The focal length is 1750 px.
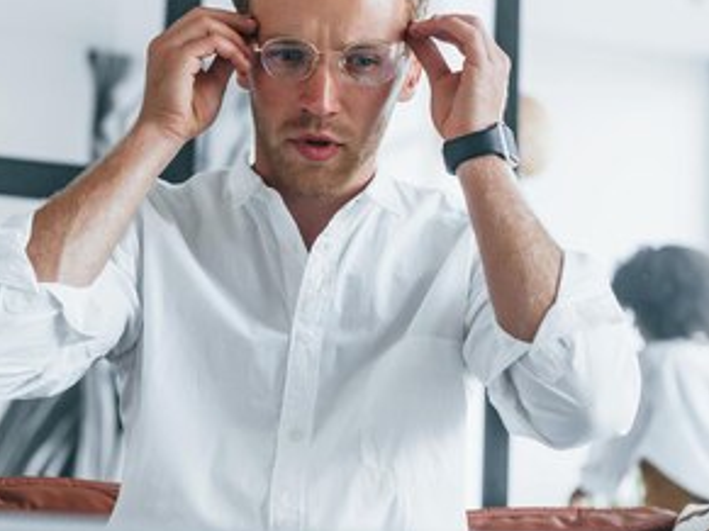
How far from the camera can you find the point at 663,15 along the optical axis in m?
7.64

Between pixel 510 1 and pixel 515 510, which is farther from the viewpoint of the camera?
pixel 510 1

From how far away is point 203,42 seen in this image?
1755mm

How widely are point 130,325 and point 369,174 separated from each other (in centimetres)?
30

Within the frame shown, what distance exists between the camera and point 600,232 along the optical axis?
25.1 feet

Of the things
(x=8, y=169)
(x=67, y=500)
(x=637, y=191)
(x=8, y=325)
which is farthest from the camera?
(x=637, y=191)

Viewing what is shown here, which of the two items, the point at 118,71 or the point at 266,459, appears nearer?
the point at 266,459

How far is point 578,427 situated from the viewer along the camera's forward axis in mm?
1689

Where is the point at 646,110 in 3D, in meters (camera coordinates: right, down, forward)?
(1.33, -0.70, 7.98)

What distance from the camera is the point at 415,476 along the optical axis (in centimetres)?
170

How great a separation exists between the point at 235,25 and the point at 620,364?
0.52m

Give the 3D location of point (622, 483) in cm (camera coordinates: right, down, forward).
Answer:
(75, 61, 492)

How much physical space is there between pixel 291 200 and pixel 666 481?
303cm

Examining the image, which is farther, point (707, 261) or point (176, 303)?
point (707, 261)

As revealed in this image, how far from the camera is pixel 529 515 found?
234cm

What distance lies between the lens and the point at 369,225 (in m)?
1.84

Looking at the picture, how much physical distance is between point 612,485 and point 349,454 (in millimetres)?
3293

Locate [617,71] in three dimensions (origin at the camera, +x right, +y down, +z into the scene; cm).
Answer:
(119, -88, 795)

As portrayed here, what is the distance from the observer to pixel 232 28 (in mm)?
1780

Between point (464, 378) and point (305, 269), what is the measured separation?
7.8 inches

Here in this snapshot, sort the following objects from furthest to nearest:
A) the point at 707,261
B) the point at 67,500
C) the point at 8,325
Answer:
the point at 707,261
the point at 67,500
the point at 8,325

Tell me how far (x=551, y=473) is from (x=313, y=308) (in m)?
5.66

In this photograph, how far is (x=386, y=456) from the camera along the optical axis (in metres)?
1.70
